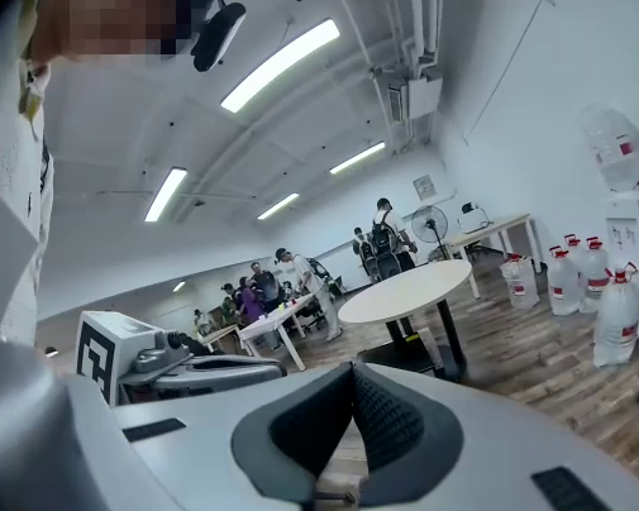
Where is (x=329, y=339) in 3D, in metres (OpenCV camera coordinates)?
(0.153, 1.496, 3.188)

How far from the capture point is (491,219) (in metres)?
2.825

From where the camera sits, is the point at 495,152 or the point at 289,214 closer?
the point at 495,152

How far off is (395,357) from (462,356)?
0.766 metres

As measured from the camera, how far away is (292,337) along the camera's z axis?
13.941 feet

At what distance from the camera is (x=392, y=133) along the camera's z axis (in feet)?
13.552

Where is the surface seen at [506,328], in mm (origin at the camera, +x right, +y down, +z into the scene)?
(1693, 657, 1153)

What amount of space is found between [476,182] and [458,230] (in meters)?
2.034

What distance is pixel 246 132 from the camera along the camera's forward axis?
303.5 cm

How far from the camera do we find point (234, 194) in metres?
4.843

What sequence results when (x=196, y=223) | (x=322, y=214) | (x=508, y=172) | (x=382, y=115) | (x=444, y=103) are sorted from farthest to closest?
(x=322, y=214)
(x=196, y=223)
(x=382, y=115)
(x=444, y=103)
(x=508, y=172)

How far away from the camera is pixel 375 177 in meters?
5.374

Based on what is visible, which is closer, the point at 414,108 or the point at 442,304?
the point at 442,304

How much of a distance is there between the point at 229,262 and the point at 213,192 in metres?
2.058

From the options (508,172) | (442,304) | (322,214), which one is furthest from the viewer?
(322,214)

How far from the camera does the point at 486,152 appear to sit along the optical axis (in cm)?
213.3

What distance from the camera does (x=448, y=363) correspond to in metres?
1.174

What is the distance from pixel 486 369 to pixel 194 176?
5337 mm

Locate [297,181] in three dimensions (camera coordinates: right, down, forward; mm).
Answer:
(-657, -2155, 5430)

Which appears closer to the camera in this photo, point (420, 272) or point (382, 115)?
point (420, 272)

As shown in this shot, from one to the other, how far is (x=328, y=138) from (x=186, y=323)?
622.6cm

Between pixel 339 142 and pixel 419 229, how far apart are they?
113.76 inches

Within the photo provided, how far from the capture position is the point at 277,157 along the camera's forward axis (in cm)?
416.1
